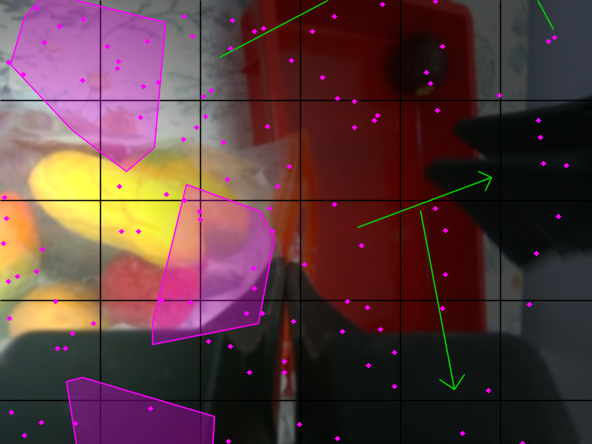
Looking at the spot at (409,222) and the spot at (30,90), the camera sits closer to the spot at (30,90).
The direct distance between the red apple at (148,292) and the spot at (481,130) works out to 10.3 inches.
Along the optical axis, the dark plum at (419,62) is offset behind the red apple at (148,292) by 7.7 inches.
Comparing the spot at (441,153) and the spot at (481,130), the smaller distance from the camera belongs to the spot at (481,130).
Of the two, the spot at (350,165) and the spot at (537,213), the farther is the spot at (350,165).
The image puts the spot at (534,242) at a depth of 7.9 inches.
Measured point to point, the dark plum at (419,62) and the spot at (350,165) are 5.7 inches apart.
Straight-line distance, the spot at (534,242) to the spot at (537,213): 0.7 inches.
